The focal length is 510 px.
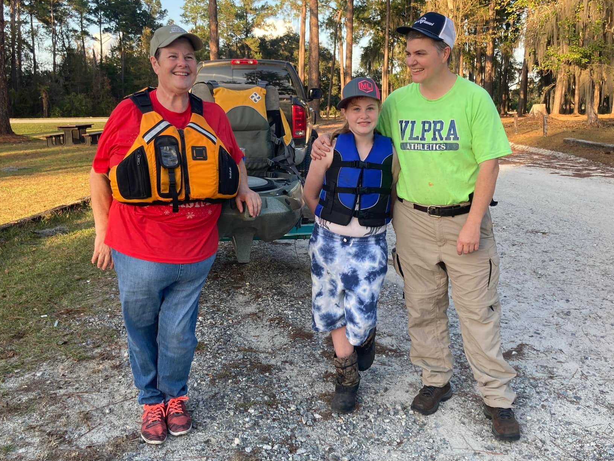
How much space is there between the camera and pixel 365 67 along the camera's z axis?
43.9m

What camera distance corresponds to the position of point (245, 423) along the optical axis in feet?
9.16

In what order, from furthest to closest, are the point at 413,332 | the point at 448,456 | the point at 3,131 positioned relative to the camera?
the point at 3,131, the point at 413,332, the point at 448,456

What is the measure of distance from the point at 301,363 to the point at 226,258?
2.40m

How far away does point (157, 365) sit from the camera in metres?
2.78

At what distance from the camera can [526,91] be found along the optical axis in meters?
36.2

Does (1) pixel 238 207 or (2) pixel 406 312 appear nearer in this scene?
(1) pixel 238 207

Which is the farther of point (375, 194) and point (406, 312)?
point (406, 312)

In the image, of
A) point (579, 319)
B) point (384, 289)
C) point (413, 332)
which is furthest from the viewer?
point (384, 289)

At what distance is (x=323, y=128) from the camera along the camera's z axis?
24078mm

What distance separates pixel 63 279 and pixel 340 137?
11.0ft

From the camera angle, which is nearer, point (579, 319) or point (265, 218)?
point (265, 218)

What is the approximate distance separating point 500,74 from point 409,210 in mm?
51736

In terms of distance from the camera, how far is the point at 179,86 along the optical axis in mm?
2371

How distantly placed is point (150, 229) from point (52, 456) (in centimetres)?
118

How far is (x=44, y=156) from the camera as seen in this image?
14732 millimetres

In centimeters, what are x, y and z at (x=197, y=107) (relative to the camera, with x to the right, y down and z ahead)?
(-55, -62, 254)

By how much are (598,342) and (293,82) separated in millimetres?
5556

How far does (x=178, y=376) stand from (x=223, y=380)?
54 cm

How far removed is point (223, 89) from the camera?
533cm

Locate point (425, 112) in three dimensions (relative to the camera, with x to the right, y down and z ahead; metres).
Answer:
(0.62, -0.62, 2.66)

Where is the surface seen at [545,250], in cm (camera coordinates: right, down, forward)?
(275, 23, 588)

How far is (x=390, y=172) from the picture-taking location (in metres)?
2.81
